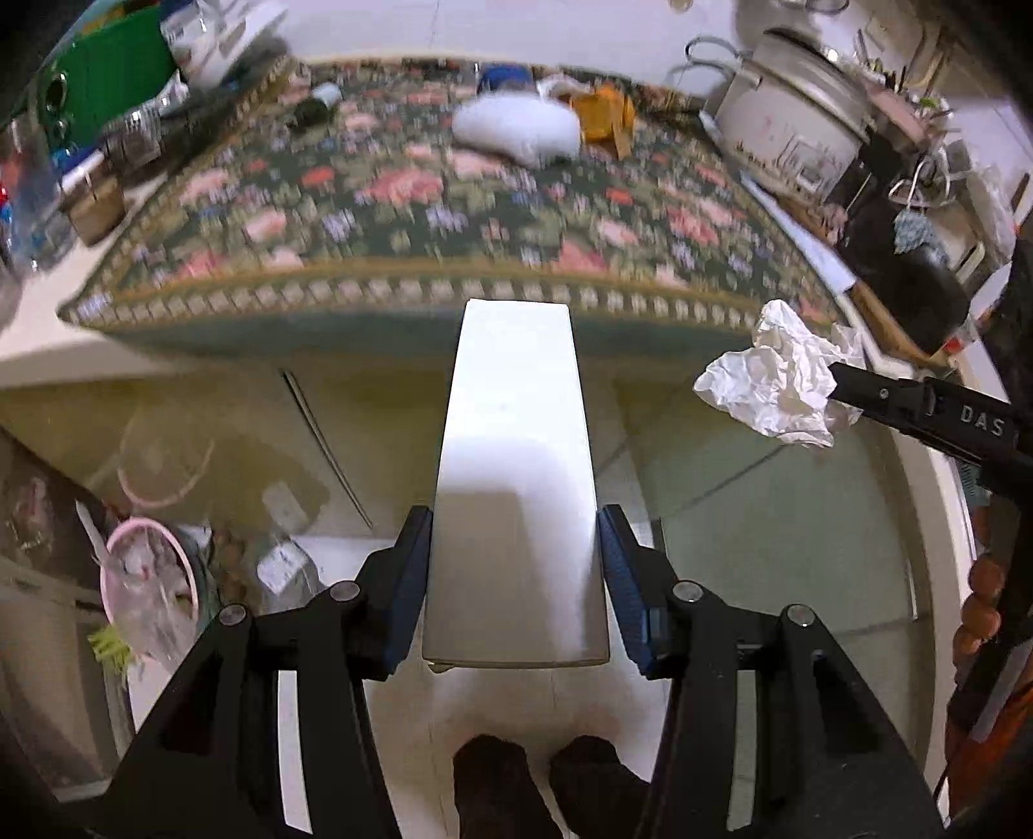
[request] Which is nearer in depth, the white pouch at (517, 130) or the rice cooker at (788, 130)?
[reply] The white pouch.
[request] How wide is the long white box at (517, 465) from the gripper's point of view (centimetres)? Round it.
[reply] Around 5 centimetres.
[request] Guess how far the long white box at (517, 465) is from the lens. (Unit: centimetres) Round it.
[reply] Around 13 centimetres.
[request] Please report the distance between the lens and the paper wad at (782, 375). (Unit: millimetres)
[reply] Around 148 millimetres.
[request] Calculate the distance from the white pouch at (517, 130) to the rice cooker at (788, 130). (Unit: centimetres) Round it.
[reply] Around 44 centimetres.
